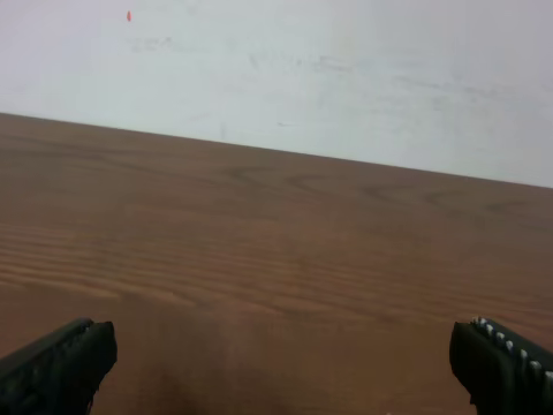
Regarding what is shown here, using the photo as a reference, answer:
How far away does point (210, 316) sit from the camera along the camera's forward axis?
31.2cm

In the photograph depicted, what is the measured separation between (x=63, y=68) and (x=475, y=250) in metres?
0.62

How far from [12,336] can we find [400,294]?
32.9cm

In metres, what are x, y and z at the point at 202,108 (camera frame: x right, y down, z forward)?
(-0.115, -0.153, 0.584)

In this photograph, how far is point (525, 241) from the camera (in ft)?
1.61

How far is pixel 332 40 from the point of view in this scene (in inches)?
21.09

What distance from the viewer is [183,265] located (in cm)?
35.9

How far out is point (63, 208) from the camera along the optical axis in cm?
41.0

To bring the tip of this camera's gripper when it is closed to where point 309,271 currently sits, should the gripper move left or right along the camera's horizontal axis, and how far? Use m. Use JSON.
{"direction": "right", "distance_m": 0.032}

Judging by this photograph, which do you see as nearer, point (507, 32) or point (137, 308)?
point (137, 308)

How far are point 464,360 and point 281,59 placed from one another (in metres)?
0.53

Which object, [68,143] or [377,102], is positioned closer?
[68,143]

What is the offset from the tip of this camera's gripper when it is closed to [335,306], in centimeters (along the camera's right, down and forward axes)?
(5.3, 5.7, 24.7)

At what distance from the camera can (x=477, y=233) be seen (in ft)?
1.62

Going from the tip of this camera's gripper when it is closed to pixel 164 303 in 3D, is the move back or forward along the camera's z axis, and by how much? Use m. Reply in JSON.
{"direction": "forward", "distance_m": 0.222}

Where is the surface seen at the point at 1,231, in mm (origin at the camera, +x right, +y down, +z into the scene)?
(-264, 23, 363)

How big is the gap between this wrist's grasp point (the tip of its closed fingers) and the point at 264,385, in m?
0.20

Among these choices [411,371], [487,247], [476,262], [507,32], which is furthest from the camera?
[507,32]

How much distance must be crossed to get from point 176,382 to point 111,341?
0.19 meters

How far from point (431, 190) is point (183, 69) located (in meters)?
0.42

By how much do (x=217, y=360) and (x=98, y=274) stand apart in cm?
13.7

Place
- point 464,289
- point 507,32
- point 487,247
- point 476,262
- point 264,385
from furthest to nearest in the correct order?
point 507,32 > point 487,247 > point 476,262 > point 464,289 > point 264,385

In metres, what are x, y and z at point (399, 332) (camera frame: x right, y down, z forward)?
(0.108, 0.110, 0.326)

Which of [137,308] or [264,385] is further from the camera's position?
[137,308]

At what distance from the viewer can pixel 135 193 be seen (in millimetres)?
454

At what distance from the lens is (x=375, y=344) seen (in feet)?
1.02

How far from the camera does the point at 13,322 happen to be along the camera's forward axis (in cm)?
28.1
